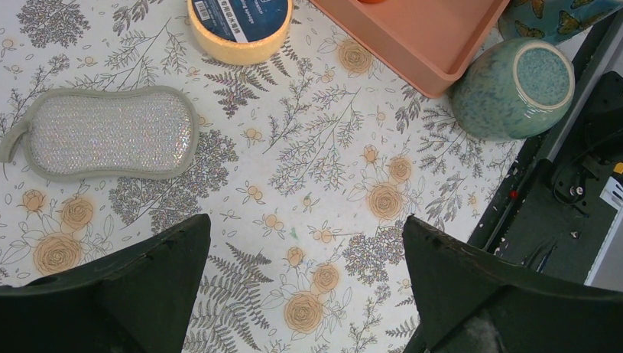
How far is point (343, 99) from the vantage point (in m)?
0.376

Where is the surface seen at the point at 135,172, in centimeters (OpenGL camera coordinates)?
(-16.6, 0.4, -30.8)

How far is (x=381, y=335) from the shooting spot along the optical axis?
0.345 meters

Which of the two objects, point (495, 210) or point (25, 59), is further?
point (495, 210)

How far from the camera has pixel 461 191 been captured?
388 mm

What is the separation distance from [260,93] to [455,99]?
0.226 meters

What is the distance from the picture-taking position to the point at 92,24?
1.095 feet

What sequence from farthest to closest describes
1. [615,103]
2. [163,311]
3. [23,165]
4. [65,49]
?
[615,103], [65,49], [23,165], [163,311]

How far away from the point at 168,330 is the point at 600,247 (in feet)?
1.685

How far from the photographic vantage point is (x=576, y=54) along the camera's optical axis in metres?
0.456

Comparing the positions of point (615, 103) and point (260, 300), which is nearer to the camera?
point (260, 300)

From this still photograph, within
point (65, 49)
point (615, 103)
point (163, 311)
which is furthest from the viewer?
point (615, 103)

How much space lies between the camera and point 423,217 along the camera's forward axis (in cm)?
37.4

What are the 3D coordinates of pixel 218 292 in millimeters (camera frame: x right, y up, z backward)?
(-92, -113, -319)

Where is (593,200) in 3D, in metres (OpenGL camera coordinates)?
(0.356, -0.030, -0.413)

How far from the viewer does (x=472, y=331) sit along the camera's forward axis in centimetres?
8.5

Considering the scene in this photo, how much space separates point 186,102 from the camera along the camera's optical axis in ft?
1.067

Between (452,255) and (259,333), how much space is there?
10.91 inches

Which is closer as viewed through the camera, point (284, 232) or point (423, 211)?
point (284, 232)

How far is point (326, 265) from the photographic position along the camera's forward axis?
344 mm

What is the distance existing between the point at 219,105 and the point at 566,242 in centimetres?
44.3

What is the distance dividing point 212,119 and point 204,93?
0.029 meters

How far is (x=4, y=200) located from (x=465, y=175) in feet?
1.559
